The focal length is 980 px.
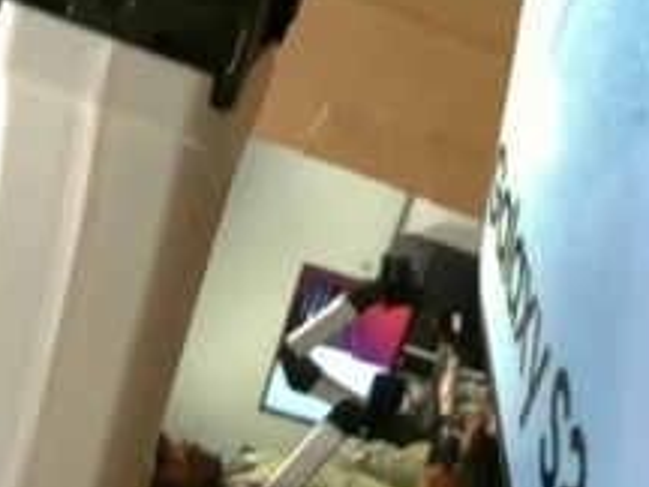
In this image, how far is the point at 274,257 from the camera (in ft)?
13.536

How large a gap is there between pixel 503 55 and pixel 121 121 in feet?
1.953

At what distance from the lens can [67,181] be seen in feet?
0.859

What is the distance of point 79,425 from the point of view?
29.1 centimetres

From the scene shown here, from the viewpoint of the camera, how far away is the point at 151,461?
0.314 m

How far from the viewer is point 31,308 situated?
277mm

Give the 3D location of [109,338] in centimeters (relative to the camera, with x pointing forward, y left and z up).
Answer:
(28.0, 5.5, -2.6)

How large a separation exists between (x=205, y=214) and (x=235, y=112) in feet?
0.098

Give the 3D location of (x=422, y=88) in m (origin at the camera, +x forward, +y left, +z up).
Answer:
(0.829, -0.084, 0.130)

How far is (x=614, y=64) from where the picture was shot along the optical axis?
68mm

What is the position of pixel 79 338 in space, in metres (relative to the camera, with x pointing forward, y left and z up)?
(0.280, 0.062, -0.025)

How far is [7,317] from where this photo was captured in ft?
0.920

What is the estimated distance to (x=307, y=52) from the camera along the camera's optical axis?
2.752 feet

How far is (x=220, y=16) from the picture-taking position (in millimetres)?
232

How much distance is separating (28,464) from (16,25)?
0.122m

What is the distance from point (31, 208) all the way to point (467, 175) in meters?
0.615
